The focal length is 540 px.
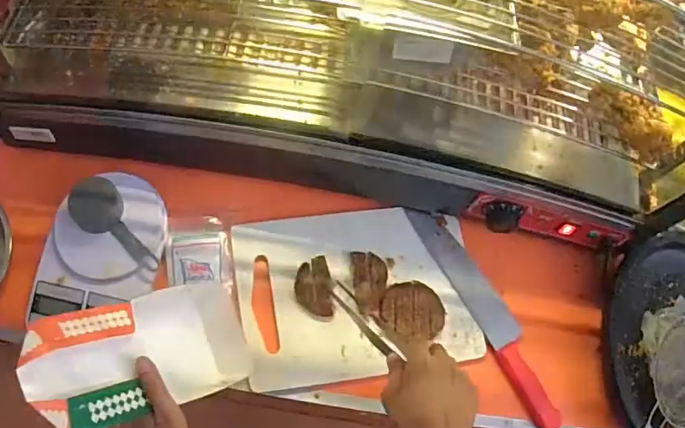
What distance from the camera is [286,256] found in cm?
64.1

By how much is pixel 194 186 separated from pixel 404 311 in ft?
1.040

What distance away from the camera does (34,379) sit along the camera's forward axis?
1.163ft

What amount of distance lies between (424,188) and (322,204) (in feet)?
0.447

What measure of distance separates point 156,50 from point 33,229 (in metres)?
0.321

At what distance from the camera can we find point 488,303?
660 millimetres

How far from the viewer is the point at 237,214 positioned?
659mm

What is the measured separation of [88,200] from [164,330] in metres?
0.202

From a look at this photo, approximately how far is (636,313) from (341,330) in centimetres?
42.5

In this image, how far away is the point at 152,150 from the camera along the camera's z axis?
73.2 cm

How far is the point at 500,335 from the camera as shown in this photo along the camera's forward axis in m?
0.651

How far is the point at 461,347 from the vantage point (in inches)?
24.96

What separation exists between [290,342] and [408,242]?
0.195 meters

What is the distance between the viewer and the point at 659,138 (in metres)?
0.538

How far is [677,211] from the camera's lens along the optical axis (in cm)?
54.6

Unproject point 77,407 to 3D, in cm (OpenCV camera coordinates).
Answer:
(-21.3, 15.3, 37.2)

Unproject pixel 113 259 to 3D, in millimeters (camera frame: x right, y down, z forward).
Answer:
(-266, 48, 580)

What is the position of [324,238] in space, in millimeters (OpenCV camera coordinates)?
(-22, 30, 657)
